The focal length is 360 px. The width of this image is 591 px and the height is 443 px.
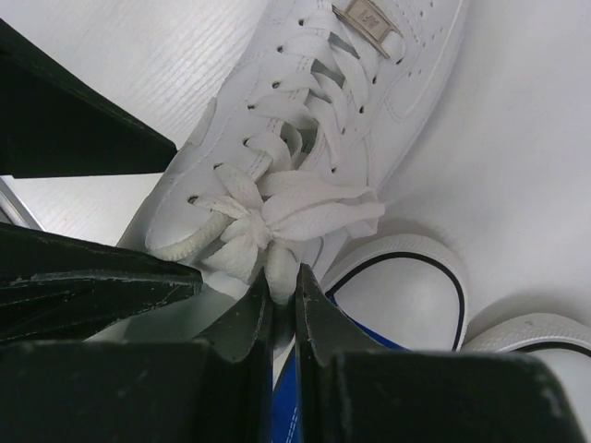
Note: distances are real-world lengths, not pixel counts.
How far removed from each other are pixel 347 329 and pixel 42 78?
4.58 inches

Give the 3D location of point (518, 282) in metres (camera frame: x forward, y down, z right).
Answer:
(0.215, 0.035, 0.134)

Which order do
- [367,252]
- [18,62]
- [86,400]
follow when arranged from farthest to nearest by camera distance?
[367,252]
[18,62]
[86,400]

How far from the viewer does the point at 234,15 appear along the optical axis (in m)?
0.228

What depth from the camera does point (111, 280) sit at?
9.7 cm

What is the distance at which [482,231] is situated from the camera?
216 mm

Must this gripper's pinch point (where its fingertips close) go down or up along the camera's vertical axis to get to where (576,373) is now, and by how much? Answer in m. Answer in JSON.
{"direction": "down", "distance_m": 0.055}

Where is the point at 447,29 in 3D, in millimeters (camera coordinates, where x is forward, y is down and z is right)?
(164, -89, 70)

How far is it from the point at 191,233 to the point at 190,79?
0.504 feet

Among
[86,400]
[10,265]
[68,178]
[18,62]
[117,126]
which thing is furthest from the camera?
[68,178]

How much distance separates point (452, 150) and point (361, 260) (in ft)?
0.281

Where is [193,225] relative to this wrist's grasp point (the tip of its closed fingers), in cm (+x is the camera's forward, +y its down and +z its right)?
(-2.1, -2.0, -3.2)

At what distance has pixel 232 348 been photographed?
69 millimetres

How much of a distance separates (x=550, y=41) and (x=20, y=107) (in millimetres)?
250

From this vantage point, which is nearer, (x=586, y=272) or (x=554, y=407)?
(x=554, y=407)

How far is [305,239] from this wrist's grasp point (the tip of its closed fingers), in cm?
2.3

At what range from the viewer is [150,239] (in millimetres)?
126

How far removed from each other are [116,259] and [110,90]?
0.662ft

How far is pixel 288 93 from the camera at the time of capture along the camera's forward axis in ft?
0.452

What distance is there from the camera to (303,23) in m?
0.145

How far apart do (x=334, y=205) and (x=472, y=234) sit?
5.08 inches

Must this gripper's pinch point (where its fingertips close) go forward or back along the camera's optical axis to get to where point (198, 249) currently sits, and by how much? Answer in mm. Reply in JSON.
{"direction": "back", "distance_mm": 22}

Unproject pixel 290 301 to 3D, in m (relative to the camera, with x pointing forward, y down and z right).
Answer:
(0.107, 0.023, -0.001)

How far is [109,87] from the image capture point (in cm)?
25.1

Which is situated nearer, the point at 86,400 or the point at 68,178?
the point at 86,400

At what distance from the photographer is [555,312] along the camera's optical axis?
0.214 metres
